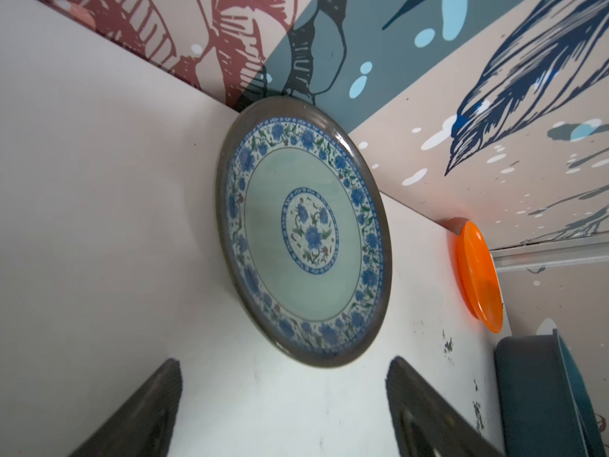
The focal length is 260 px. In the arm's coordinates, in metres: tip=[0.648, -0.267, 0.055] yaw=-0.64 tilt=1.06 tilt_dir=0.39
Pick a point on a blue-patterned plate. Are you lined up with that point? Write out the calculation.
Blue-patterned plate: pixel (303, 227)
Where the gripper would land if lowered straight down: (232, 364)
Gap right in the picture ≈ 0.043 m
Gap up in the picture ≈ 0.071 m
Picture right, in the arm's axes = (cos(yaw), sin(yaw)) = (cos(-0.64), sin(-0.64)) = (0.802, -0.597)
Picture up, in the arm's axes = (-sin(yaw), cos(yaw)) = (0.597, 0.802)
Move = gap right × picture right + gap up × picture up = 0.043 × (0.802, -0.597) + 0.071 × (0.597, 0.802) = (0.077, 0.031) m
Target = tip + move = (0.648, -0.267) + (0.077, 0.031) = (0.725, -0.236) m
Distance to move = √(0.077² + 0.031²) = 0.083 m
Lined up (within 0.02 m)? 0.083 ≥ 0.02, so no
